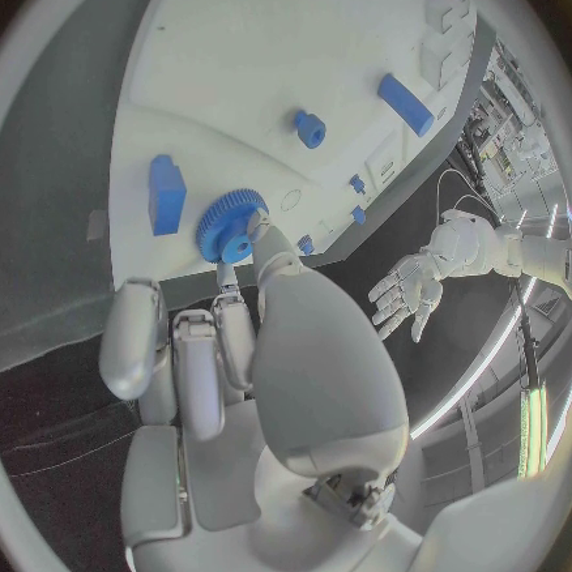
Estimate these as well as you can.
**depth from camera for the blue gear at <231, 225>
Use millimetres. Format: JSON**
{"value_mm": 115}

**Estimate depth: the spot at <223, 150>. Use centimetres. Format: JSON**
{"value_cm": 8.2}

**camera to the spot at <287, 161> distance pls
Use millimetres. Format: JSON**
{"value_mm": 103}

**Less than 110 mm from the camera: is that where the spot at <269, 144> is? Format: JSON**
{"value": true}

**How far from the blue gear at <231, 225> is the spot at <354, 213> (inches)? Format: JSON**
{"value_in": 9.9}

